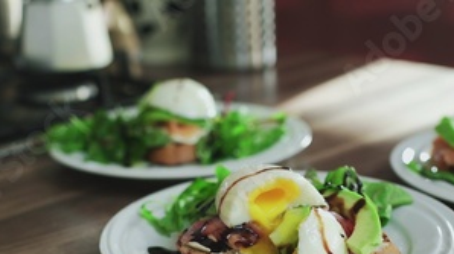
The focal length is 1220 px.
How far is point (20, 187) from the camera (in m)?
1.077
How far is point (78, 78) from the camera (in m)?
1.373
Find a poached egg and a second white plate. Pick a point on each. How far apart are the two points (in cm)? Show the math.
Poached egg: at (268, 213), depth ~ 82.6 cm
Second white plate: at (186, 172), depth ~ 104.1 cm
Difference in the image plane ~ 6.9 cm
Depth difference = 104.1 - 82.6 = 21.5 cm
Distance = sqrt(difference in the image plane**2 + depth difference**2) = sqrt(6.9**2 + 21.5**2) = 22.6 cm
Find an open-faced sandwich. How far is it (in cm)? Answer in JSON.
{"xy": [291, 228], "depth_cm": 80.3}
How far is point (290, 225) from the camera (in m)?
0.804
